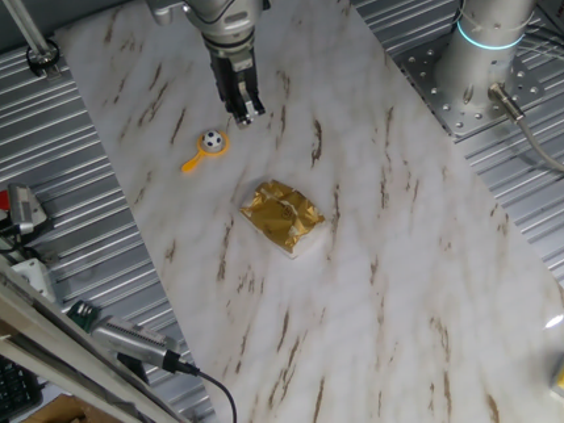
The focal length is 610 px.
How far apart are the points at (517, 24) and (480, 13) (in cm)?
6.7
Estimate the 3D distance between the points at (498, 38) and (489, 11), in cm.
6.5
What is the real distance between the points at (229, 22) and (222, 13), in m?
0.017
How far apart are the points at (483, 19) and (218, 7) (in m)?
0.517
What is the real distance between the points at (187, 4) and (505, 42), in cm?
59.7
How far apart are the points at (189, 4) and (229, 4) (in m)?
0.050
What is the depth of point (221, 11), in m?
0.708
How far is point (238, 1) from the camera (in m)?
0.706
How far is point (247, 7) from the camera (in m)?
0.723
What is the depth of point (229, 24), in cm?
72.9
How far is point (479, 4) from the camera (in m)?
1.021
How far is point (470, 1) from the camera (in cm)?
104.0
